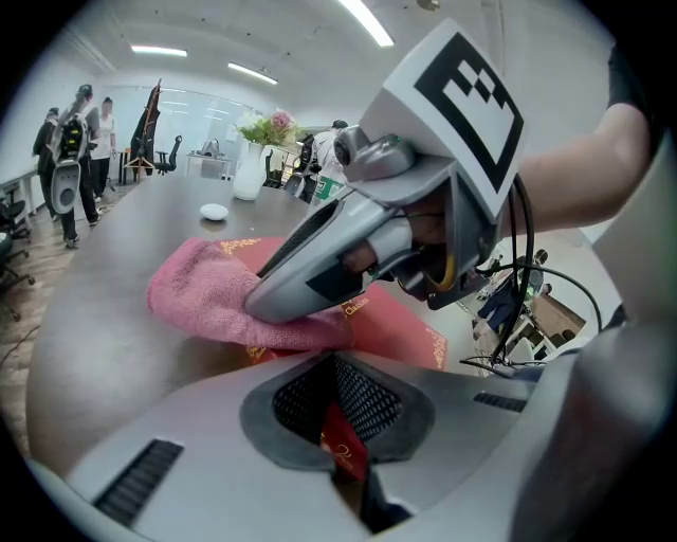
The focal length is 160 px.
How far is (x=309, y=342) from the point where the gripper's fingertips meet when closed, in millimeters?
28

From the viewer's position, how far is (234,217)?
36.3 centimetres

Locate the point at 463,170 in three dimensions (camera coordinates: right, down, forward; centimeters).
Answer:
(5.5, -4.2, 4.9)

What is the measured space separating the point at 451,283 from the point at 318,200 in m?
0.488

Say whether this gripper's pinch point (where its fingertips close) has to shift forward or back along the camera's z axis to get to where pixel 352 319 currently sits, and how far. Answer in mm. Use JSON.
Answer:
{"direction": "forward", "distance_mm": 47}

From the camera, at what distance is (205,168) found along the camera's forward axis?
102.92 inches

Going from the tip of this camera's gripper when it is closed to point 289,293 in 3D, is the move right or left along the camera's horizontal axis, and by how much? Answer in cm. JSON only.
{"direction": "left", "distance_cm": 3.5}

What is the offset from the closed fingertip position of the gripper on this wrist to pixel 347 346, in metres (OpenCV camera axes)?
(0.004, 0.013, 0.020)

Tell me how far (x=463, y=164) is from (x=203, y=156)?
4.349 m

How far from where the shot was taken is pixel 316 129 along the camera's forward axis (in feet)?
10.302

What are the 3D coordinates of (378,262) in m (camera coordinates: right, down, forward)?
(0.026, -0.005, 0.092)

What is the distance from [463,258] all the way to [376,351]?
0.103 meters

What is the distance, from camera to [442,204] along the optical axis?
65 mm

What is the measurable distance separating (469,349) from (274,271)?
40.5 centimetres

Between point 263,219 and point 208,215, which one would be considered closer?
point 208,215

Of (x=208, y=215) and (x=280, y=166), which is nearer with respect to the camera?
(x=208, y=215)

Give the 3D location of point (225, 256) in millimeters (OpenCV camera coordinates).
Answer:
(-92, -12, 122)

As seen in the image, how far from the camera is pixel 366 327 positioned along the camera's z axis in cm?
15.2

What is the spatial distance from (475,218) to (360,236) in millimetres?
62

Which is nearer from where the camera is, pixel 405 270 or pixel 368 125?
pixel 368 125

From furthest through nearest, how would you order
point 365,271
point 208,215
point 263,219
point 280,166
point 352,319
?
point 280,166
point 263,219
point 208,215
point 352,319
point 365,271

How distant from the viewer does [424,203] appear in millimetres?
70

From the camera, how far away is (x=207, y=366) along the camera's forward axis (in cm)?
10.2

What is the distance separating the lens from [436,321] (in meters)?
0.310

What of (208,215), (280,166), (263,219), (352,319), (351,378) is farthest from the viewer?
(280,166)

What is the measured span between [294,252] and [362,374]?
7.9 cm

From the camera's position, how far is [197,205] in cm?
34.0
